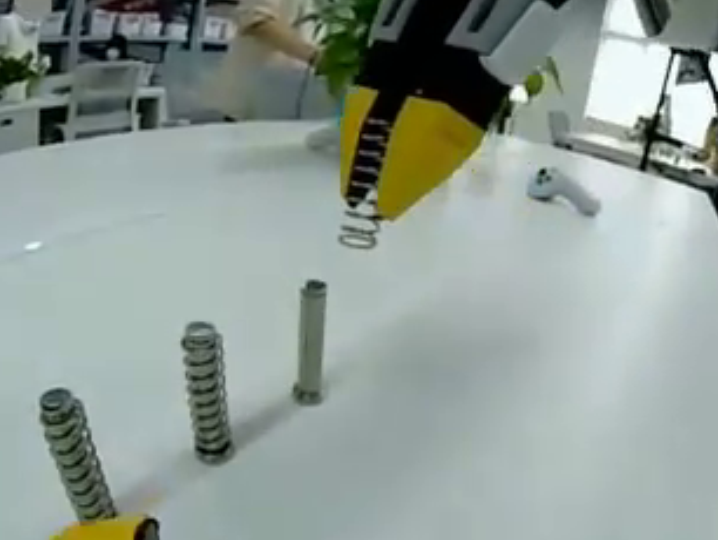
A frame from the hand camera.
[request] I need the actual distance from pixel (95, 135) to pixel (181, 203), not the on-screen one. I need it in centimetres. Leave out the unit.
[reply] 267.5
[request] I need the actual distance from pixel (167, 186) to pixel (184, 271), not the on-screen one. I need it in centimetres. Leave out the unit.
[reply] 27.6
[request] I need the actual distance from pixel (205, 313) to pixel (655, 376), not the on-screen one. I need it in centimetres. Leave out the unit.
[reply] 29.2
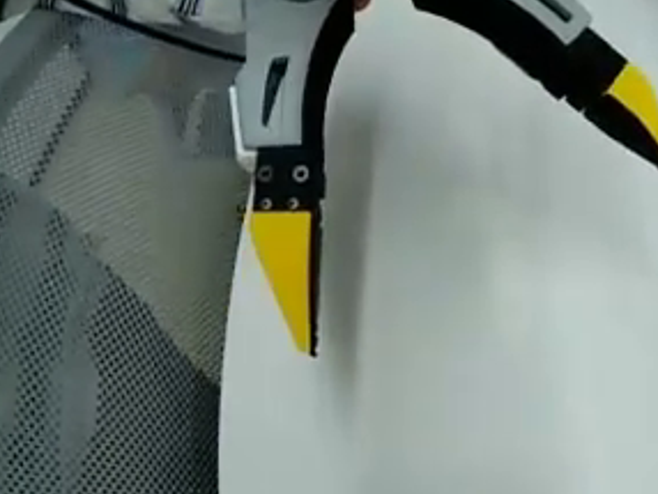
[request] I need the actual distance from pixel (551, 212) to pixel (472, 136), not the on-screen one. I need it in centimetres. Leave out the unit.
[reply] 6.7
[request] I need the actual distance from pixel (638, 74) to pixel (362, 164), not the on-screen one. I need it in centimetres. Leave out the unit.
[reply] 15.6
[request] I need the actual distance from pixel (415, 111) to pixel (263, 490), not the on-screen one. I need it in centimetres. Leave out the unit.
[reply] 22.3
